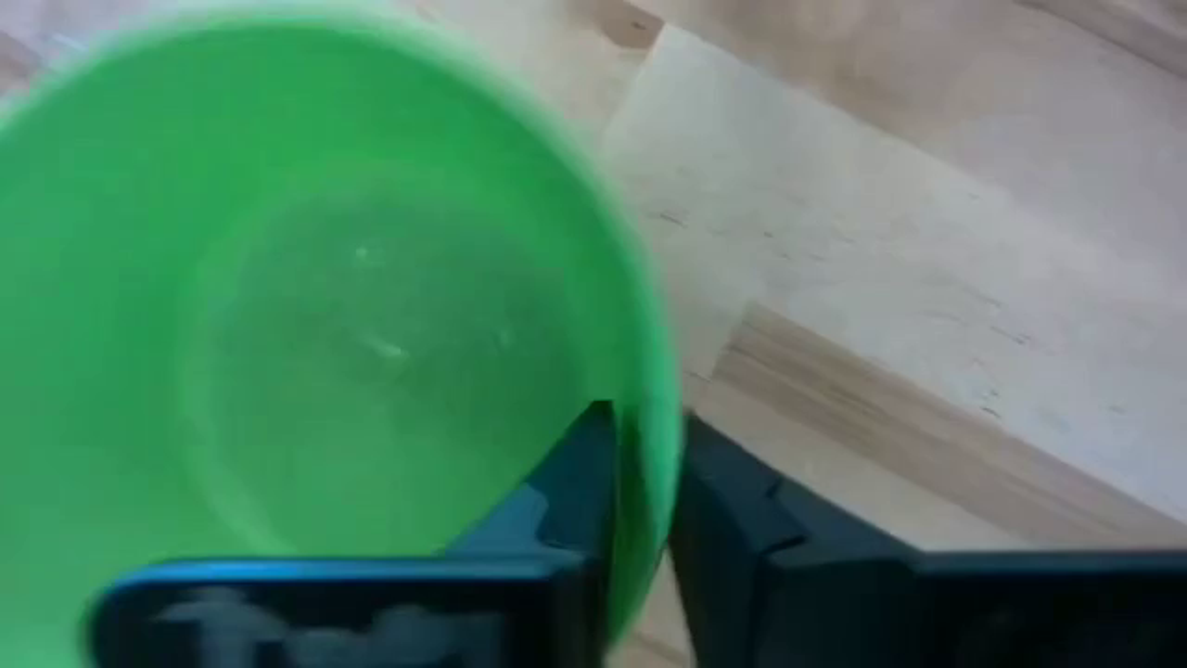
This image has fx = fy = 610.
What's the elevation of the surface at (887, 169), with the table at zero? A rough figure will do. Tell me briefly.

It's 0 mm up.

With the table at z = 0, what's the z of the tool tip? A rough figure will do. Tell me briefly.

I'd estimate 21 mm.

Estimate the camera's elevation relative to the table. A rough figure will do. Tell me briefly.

It's 130 mm up.

